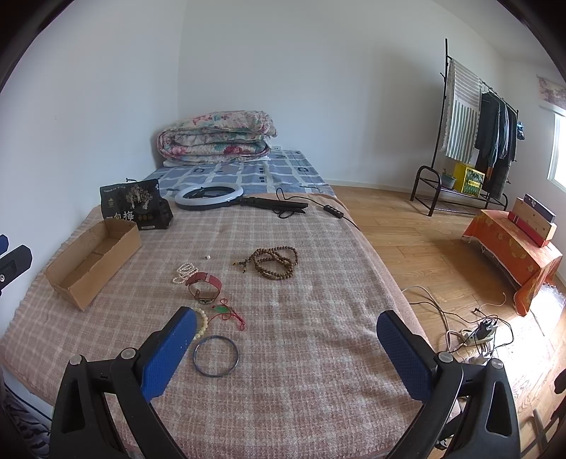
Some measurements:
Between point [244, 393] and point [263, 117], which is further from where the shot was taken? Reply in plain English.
Point [263, 117] is deeper.
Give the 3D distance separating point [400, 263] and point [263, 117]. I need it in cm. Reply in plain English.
approx 114.3 cm
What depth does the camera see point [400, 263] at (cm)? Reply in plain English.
102.5 cm.
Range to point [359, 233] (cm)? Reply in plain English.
Close to 61.0 cm.
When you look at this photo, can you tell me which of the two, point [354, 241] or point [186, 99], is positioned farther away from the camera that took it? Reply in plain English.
Point [186, 99] lies farther out.
